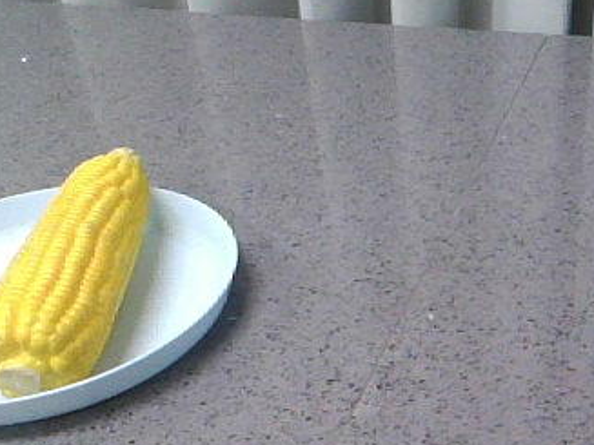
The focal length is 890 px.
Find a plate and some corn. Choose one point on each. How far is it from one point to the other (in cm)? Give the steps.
Plate: at (180, 278), depth: about 45.1 cm
Corn: at (62, 267), depth: about 39.1 cm
Offset across the image: about 3.5 cm
Depth offset = 45.1 - 39.1 = 6.0 cm
Straight-line distance = sqrt(offset across the image^2 + depth offset^2) = sqrt(3.5^2 + 6.0^2) = 6.9 cm
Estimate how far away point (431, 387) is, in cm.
38.4
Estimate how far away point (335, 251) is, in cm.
47.8
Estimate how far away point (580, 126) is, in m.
0.595
